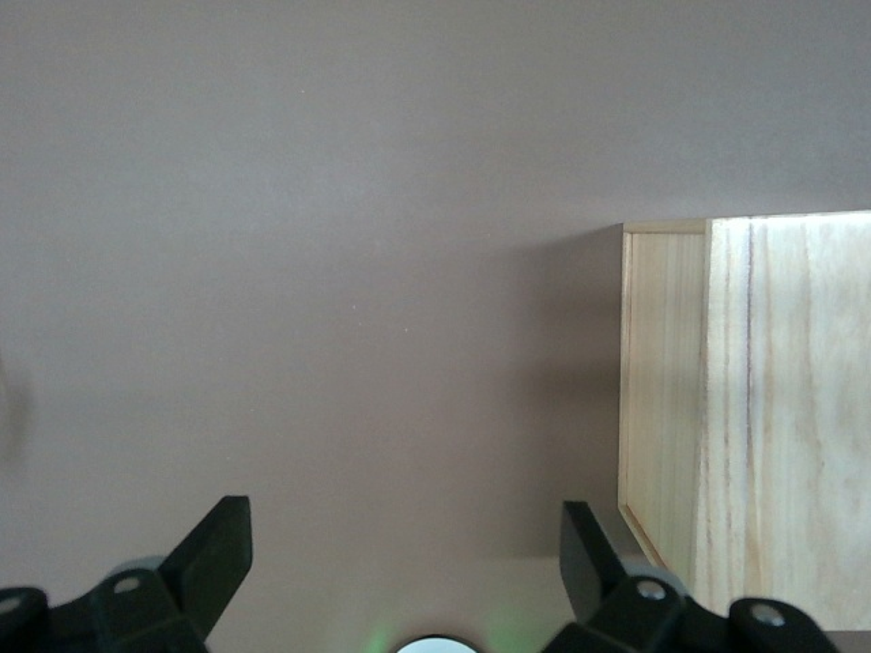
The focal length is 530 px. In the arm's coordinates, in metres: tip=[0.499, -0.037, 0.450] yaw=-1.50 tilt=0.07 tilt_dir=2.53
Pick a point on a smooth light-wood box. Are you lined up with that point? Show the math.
Smooth light-wood box: pixel (745, 377)
Where the gripper would land: (448, 330)
Error right in the picture ≈ 0.231 m
Error up in the picture ≈ -0.010 m
Picture right, in the arm's axes = (cos(yaw), sin(yaw)) = (cos(-1.50), sin(-1.50)) = (0.071, -0.997)
Picture up, in the arm's axes = (-sin(yaw), cos(yaw)) = (0.997, 0.071)
Move = error right * picture right + error up * picture up = 0.231 * (0.071, -0.997) + (-0.010) * (0.997, 0.071) = (0.006, -0.231) m
Target = tip + move = (0.499, -0.037) + (0.006, -0.231) = (0.505, -0.268) m
Length of the move = sqrt(0.006^2 + (-0.231)^2) = 0.231 m
Lined up (within 0.02 m)? 0.231 >= 0.02, so no
